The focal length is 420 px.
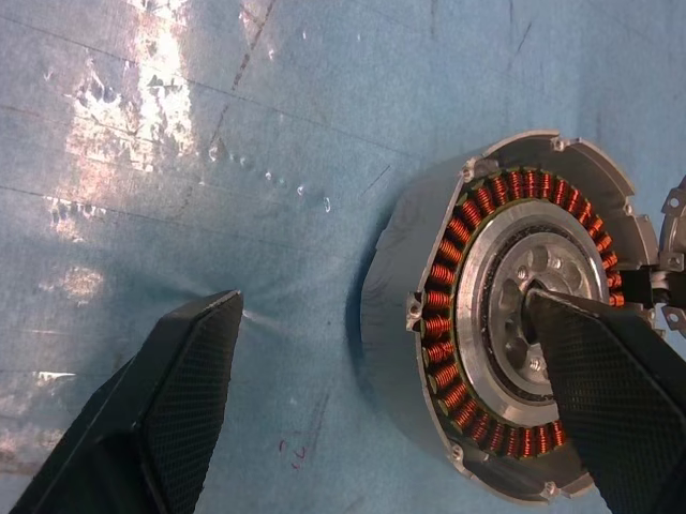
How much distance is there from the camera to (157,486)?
0.06 metres

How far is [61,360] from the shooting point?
0.09 meters

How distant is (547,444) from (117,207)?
13.1 centimetres

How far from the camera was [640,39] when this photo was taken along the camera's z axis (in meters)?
0.20

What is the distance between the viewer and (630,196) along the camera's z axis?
0.425 feet

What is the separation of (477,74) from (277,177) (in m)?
0.09

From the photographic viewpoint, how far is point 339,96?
123 millimetres

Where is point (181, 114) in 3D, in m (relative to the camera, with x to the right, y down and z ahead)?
(-0.038, -0.035, 0.103)

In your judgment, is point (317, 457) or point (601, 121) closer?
point (317, 457)

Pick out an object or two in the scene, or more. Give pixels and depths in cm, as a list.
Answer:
- housing (504,320): 11.3 cm

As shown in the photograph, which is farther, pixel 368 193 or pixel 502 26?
pixel 502 26

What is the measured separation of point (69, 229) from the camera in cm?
9.2

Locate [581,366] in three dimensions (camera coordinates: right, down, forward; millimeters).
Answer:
(47, 21, 81)

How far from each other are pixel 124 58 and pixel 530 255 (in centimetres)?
11.4

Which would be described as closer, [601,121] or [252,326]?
[252,326]

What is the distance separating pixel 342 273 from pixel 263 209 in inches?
1.15

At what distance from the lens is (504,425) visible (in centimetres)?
11.5

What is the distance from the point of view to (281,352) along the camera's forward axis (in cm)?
11.4
